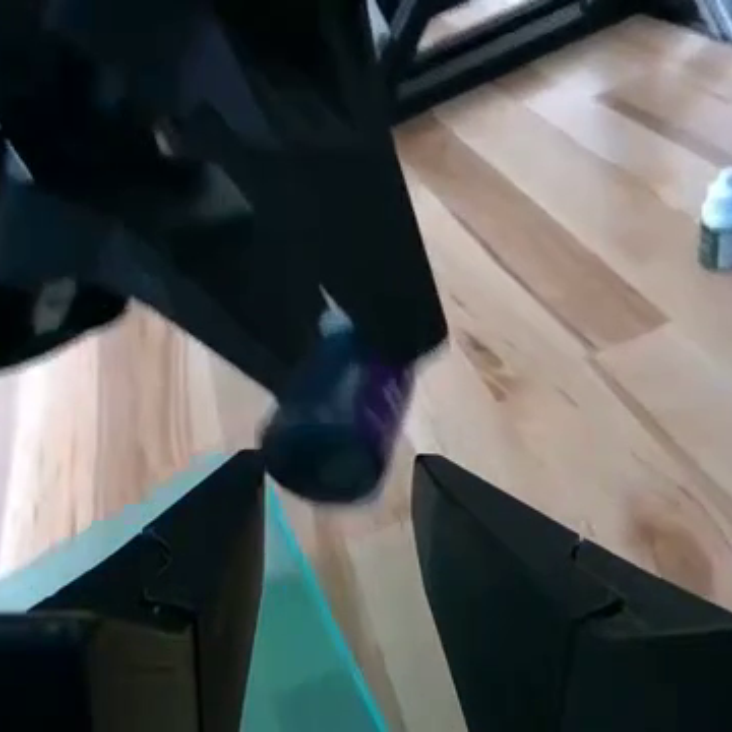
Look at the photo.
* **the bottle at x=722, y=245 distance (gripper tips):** 0.282 m
